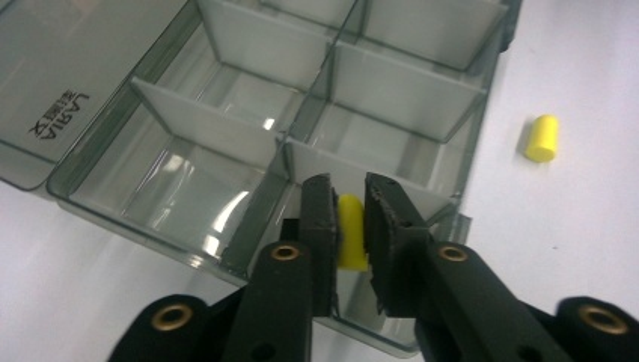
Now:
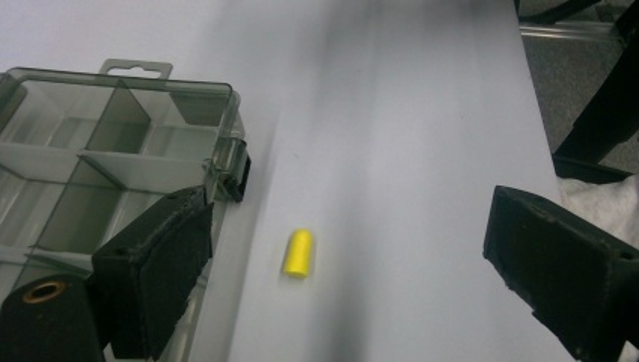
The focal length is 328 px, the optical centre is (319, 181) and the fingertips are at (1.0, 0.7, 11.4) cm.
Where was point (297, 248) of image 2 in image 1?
[546, 129]
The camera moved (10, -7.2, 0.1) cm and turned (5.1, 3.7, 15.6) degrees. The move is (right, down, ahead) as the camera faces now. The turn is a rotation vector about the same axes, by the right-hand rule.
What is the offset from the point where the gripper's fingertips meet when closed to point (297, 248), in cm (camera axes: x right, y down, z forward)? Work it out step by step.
In image 1: (546, 129)
Lens distortion: small
With the camera's turn undone = (546, 129) rotated by (-5.1, -3.7, -15.6) degrees = (496, 107)
Shift in x = 496 - 297 = 199 px
Pixels from centre = 496 - 319 = 177 px
Depth = (focal length × move right - pixels from centre × move ahead) / shift = (328 × 10 - 177 × 0.1) / 199 = (3280 - 17.7) / 199 = 3262.3 / 199 = 16.4 cm
Right of the camera = (x - centre x) × depth / focal length = (297 - 319) × 16.4 / 328 = -1.1 cm
Down from the camera = (y - centre y) × depth / focal length = (248 - 181) × 16.4 / 328 = 3.3 cm
Offset = (right, down, depth) - fingertips = (-1.1, 3.3, 16.4) - (1.0, 0.7, 11.4) = (-2.1, 2.6, 5.0) cm
Would closing now pinch that exact spot? no
